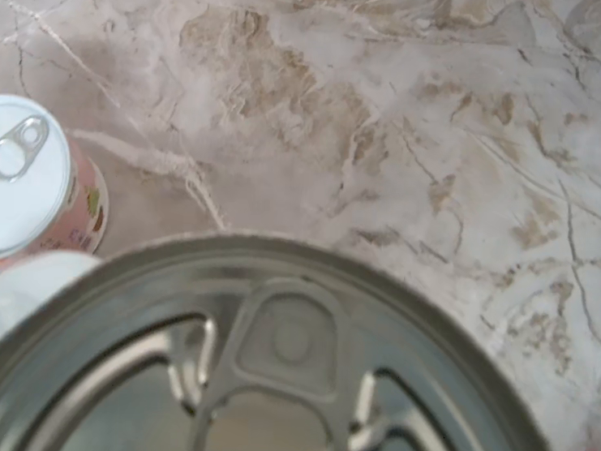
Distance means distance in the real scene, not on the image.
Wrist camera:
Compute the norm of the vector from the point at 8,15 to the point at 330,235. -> The distance is about 24.0 cm.
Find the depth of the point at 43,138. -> The camera is 24.4 cm from the point at 43,138.
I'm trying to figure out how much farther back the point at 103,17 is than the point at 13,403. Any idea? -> Around 25.6 cm deeper.
